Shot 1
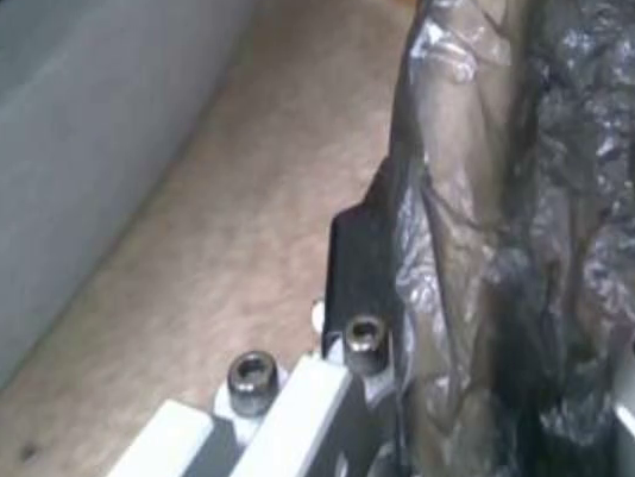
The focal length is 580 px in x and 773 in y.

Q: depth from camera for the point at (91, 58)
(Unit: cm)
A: 35.9
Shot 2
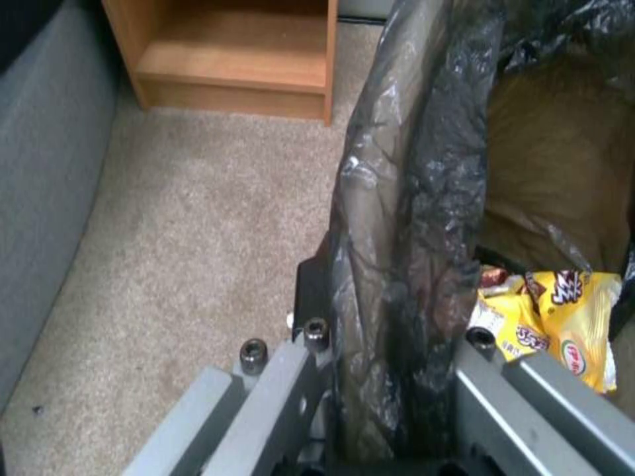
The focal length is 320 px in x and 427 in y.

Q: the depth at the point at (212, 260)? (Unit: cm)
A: 55.7
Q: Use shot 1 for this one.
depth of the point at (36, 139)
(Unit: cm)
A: 34.4
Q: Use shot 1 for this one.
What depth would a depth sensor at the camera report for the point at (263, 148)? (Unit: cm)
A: 49.7
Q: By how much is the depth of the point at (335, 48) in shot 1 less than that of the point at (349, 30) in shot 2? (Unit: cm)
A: 34.1
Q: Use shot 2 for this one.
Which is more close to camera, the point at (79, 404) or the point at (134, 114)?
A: point at (79, 404)
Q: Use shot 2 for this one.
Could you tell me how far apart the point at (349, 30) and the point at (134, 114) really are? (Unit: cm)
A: 57.2
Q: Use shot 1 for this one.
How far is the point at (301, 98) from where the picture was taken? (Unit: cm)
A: 52.3
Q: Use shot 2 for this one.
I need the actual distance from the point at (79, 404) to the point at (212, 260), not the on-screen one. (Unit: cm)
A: 23.9
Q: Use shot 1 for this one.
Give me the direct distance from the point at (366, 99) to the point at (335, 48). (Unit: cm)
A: 5.3
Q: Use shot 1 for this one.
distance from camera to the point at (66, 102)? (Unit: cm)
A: 35.5
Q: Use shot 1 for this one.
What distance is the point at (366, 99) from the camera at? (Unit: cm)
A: 53.1
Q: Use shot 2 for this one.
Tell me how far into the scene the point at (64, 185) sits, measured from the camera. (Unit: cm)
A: 52.7
